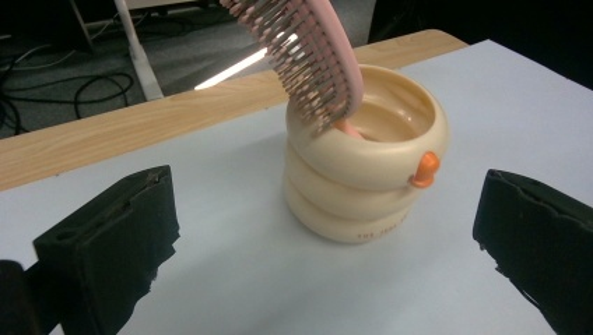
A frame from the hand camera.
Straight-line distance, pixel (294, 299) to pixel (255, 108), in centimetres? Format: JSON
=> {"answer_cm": 23.3}
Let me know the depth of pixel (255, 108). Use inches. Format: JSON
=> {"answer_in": 14.3}
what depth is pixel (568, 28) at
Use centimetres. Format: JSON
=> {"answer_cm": 81.7}
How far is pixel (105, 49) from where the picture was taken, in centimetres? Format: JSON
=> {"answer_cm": 154.6}
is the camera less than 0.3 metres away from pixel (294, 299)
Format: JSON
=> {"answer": true}
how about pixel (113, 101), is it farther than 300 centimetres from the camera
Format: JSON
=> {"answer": false}
